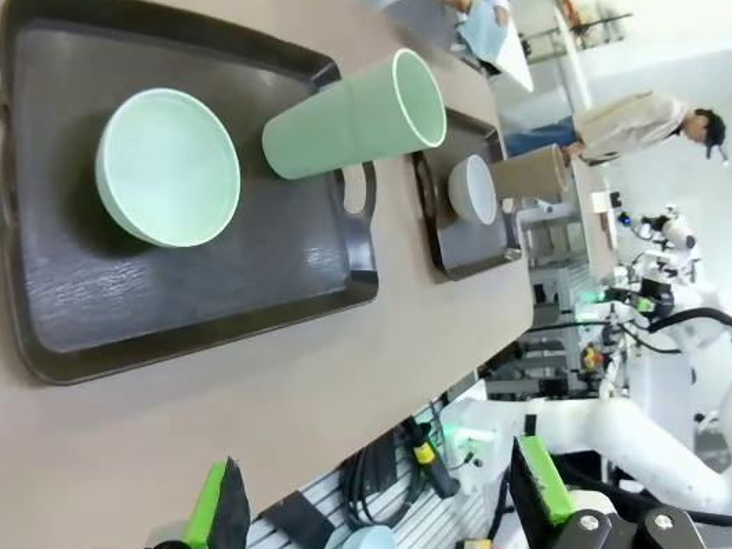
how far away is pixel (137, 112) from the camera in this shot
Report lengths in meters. 0.336 meters
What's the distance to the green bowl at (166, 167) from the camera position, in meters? 0.365 meters
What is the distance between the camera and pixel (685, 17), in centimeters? 337.9 centimeters
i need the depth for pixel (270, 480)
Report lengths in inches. 19.4 inches
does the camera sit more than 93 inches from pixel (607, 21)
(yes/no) yes
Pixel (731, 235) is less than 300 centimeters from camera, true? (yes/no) no
